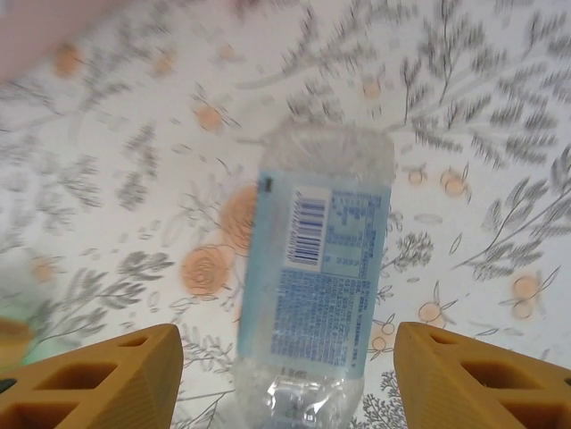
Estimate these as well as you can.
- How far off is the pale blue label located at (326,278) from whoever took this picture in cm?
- 13.6 cm
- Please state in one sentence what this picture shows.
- The picture shows a clear plastic bottle with a light blue label lying on a white surface patterned with leaves and flowers, between two orange gripper fingers.
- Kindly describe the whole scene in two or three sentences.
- A transparent bottle with a light blue label bearing a barcode and dense printed text lies on a white surface decorated with grey foliage and orange flowers. Two orange gripper fingers with dark openings extend into view from the lower left and lower right. A blurred pinkish area is visible in the upper left corner, and a blurred green and orange object appears at the left edge.
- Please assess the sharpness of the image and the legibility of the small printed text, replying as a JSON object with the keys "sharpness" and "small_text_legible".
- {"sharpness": "somewhat blurry", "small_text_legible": false}
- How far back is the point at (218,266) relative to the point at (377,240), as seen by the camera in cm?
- 5.8 cm
